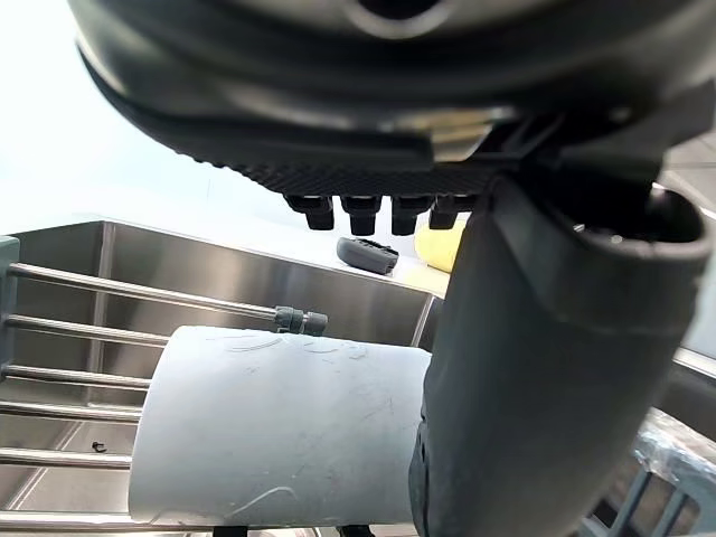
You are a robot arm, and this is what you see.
When you look at this picture and think about how far things are from the camera, which would you say is nearer, the spot at pixel (629, 178) or the pale grey cup at (280, 431)?
The spot at pixel (629, 178).
please estimate depth for the spot at pixel (696, 484)
(in centimetres) Say it as you would aloud.
Sixteen centimetres.
Can you tell how far the spot at pixel (480, 346) is from the camera? (in centimetres) Say it as you would aloud.
Six centimetres.
What's the range from the camera to the spot at pixel (479, 170)? (in centimetres) Say it as you would aloud.
Six centimetres.
Roughly how far is the pale grey cup at (280, 431) from the spot at pixel (171, 473) in the actual scene? (in centimetres) Say it as you would aloud.
Four centimetres.
Checking: how far is the spot at pixel (258, 348) from the spot at pixel (480, 346)? (in centimetres) Say it as you would aloud.
Ten centimetres.
how far away is the spot at pixel (606, 461) from the spot at pixel (629, 178)
(in centimetres) Say it as you would aloud.
Five centimetres.
I want to know how far the spot at pixel (171, 473) is from the camera. (in centimetres) Say it as you would aloud.
Eleven centimetres.
